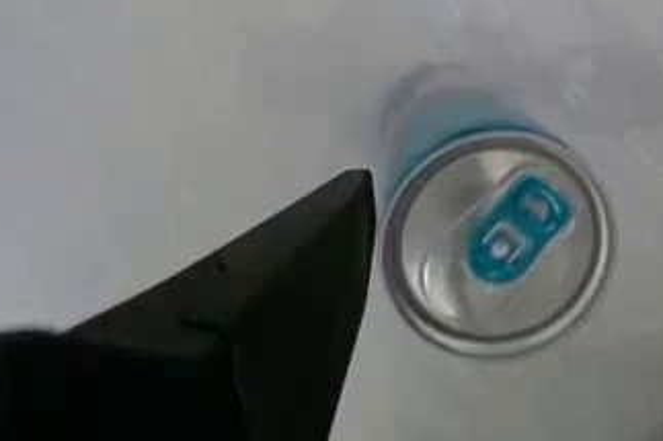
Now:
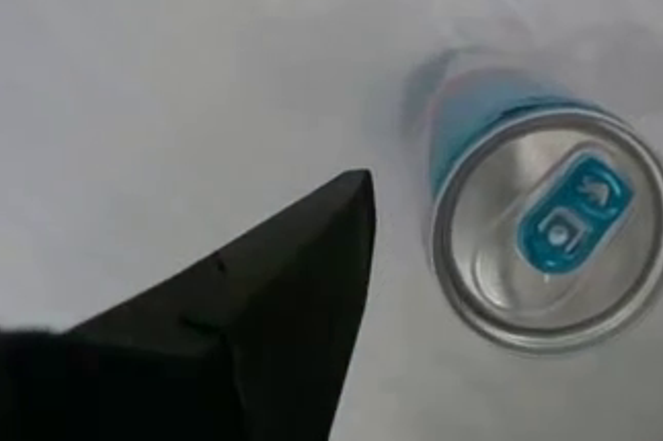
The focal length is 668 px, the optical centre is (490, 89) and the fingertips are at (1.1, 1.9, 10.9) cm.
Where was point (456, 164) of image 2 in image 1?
[405, 182]
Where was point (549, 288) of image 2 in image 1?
[491, 298]
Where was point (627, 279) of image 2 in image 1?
[564, 292]
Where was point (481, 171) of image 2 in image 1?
[429, 188]
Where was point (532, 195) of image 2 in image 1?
[476, 211]
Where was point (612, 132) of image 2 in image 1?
[553, 154]
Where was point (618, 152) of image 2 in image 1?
[559, 173]
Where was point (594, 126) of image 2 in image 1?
[535, 148]
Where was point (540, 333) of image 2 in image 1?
[483, 340]
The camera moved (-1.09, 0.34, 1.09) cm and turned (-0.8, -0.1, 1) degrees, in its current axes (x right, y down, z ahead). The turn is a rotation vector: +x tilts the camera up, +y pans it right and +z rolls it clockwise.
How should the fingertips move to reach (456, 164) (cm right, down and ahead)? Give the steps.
In image 1: (405, 182)
Lens distortion: small
With the camera's turn undone = (405, 182) rotated by (0.8, 0.1, -1) degrees = (408, 174)
Parallax in x = 408 - 456 = -48 px
Pixels from centre = 408 - 490 = -82 px
Depth = (focal length · move right - pixels from centre · move ahead) / parallax = (668 · (-1.09) - (-82) · 1.09) / (-48) = (-728.12 - (-89.38)) / (-48) = -638.74 / (-48) = 13.3 cm
Right of the camera = (x - centre x) · depth / focal length = (456 - 490) · 13.3 / 668 = -0.7 cm
Down from the camera = (y - centre y) · depth / focal length = (164 - 89) · 13.3 / 668 = 1.5 cm
From the fingertips = (right, down, depth) - fingertips = (-0.7, 1.5, 13.3) - (1.1, 1.9, 10.9) = (-1.8, -0.4, 2.4) cm
Is that point where the fingertips would close? no
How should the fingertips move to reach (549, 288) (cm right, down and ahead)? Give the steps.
In image 1: (491, 298)
Lens distortion: small
With the camera's turn undone = (491, 298) rotated by (0.8, 0.1, -1) degrees = (496, 288)
Parallax in x = 496 - 549 = -53 px
Pixels from centre = 496 - 490 = 6 px
Depth = (focal length · move right - pixels from centre · move ahead) / parallax = (668 · (-1.09) - 6 · 1.09) / (-53) = (-728.12 - 6.54) / (-53) = -734.66 / (-53) = 13.9 cm
Right of the camera = (x - centre x) · depth / focal length = (549 - 490) · 13.9 / 668 = 1.2 cm
Down from the camera = (y - centre y) · depth / focal length = (288 - 89) · 13.9 / 668 = 4.1 cm
From the fingertips = (right, down, depth) - fingertips = (1.2, 4.1, 13.9) - (1.1, 1.9, 10.9) = (0.1, 2.2, 3.0) cm
Is that point where the fingertips would close? no
